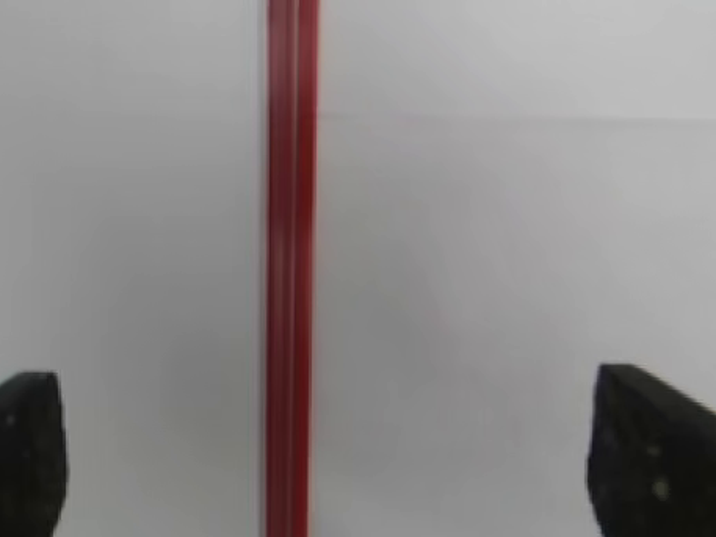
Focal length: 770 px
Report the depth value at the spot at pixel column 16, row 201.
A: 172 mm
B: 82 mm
A
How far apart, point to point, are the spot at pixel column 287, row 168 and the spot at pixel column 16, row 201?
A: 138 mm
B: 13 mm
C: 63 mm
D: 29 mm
C
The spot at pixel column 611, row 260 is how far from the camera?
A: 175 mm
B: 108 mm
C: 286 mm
A
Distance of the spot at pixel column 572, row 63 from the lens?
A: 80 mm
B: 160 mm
B
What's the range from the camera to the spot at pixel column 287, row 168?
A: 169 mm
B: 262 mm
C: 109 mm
A
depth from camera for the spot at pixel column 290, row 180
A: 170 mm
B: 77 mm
A
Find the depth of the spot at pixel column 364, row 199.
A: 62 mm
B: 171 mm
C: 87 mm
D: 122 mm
B
